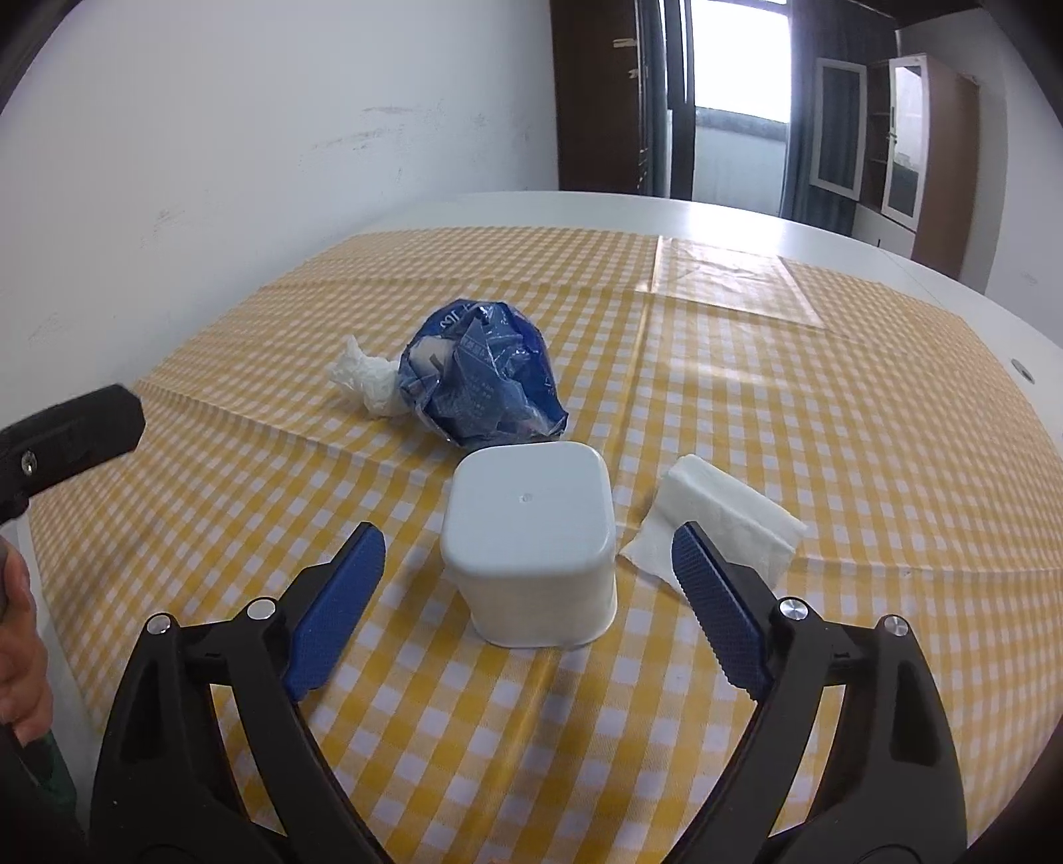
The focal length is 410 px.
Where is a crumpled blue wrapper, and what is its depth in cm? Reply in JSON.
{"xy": [482, 383], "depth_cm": 21.8}
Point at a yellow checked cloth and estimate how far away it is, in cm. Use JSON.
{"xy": [831, 399], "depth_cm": 25.5}
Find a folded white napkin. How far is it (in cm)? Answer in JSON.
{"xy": [721, 526], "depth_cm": 16.4}
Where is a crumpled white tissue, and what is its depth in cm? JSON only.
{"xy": [366, 376], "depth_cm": 26.2}
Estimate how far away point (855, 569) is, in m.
0.155
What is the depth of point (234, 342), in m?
0.393
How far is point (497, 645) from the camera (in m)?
0.150
